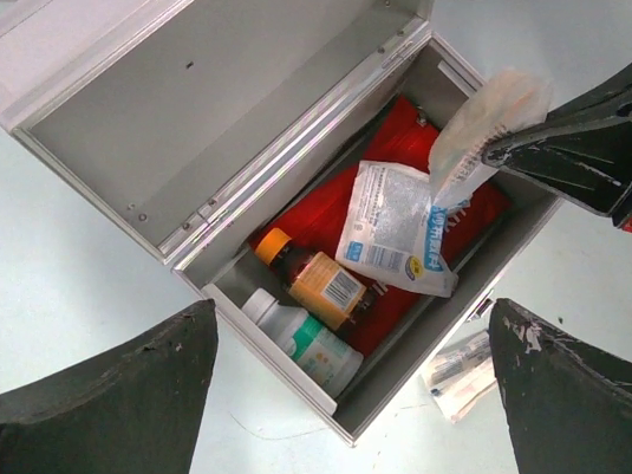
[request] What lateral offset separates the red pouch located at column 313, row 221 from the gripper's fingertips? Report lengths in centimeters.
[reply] Looks like 3.4 cm left.
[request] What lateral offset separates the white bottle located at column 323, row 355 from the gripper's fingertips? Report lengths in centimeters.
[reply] Looks like 2.4 cm left.
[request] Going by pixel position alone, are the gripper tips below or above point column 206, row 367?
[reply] The gripper tips appear above point column 206, row 367 in the photo.
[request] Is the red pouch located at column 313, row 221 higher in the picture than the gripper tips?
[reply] Yes.
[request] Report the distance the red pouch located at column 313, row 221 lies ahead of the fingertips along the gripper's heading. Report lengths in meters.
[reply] 0.205 m ahead.
